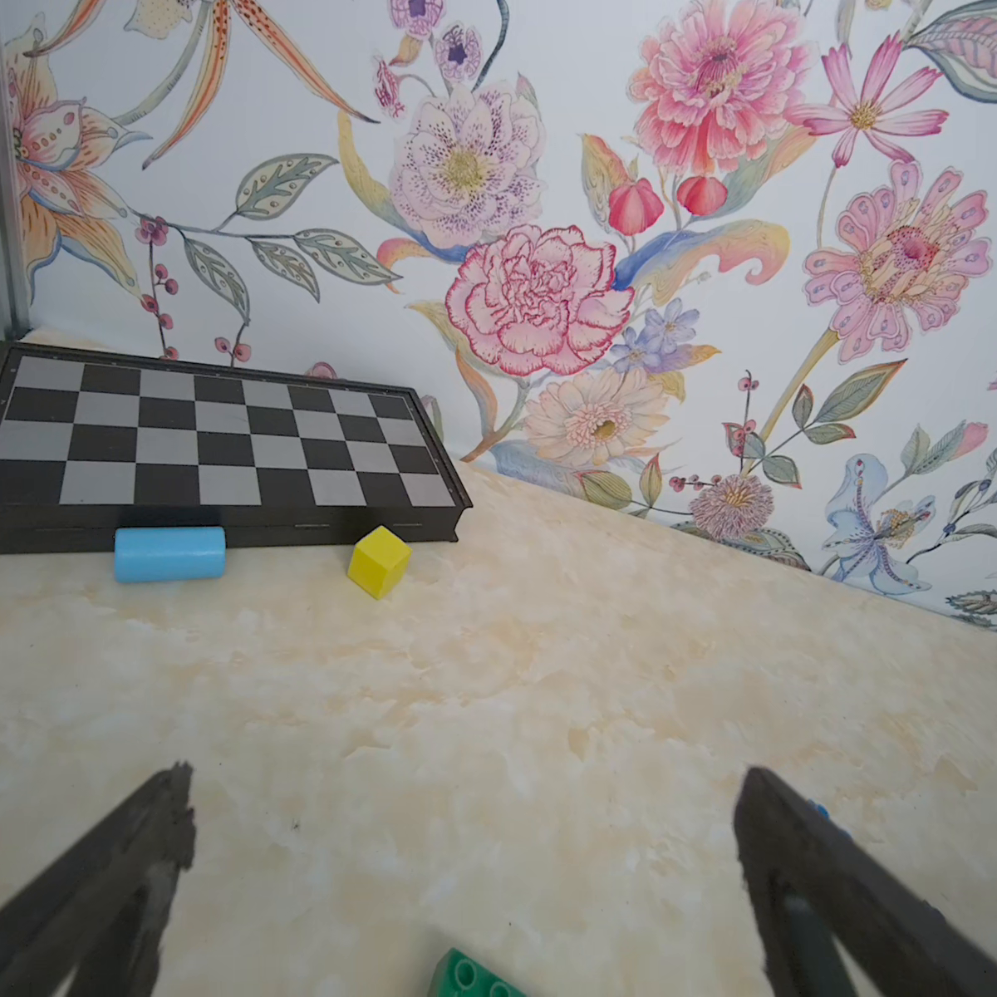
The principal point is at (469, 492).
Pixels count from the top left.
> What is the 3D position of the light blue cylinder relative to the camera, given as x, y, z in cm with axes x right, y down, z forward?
(-17.8, 3.7, 31.9)
